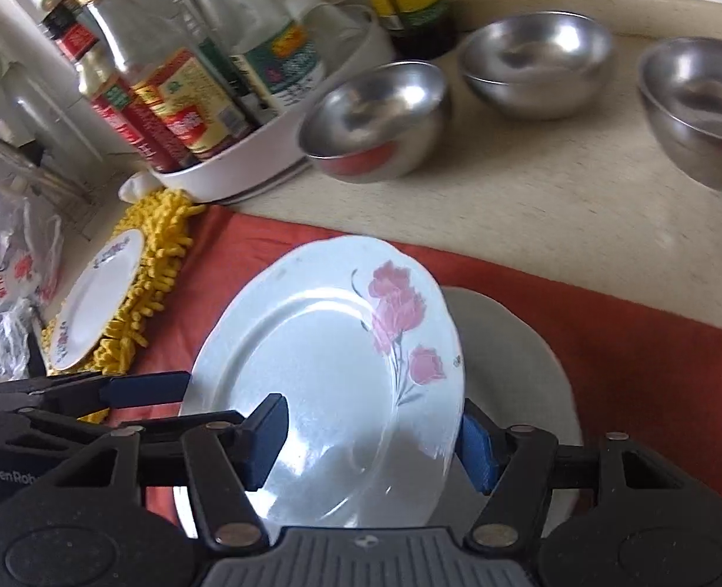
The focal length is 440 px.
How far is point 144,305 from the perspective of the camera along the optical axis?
339mm

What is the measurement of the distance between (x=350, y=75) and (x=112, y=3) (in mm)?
209

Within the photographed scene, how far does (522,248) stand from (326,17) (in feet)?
1.07

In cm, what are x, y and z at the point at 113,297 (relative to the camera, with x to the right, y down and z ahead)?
(-23.9, 0.2, 37.5)

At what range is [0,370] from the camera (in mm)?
417

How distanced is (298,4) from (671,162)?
1.348 feet

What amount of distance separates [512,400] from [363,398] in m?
0.07

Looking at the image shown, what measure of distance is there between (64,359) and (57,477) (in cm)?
37.3

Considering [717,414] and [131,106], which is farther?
[131,106]

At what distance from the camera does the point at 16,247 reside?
19.40 inches

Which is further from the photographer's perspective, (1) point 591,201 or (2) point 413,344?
(1) point 591,201

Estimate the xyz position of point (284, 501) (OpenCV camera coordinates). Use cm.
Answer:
(-2.8, 7.4, 14.3)

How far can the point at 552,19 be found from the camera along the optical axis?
0.833 feet

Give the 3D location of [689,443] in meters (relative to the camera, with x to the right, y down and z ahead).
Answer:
(0.129, 0.058, 0.129)

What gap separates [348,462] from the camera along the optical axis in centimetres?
13.5

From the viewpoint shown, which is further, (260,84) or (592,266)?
(260,84)

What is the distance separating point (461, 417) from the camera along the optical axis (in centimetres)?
11.0

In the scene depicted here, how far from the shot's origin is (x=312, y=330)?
176 mm

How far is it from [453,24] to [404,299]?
1.203 ft

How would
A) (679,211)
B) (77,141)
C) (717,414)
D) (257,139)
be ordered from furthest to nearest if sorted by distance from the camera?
(77,141) → (257,139) → (679,211) → (717,414)

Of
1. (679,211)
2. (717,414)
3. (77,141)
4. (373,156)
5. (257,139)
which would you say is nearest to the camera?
(717,414)

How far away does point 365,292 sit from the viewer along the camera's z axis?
0.517 ft

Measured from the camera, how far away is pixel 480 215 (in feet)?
0.82
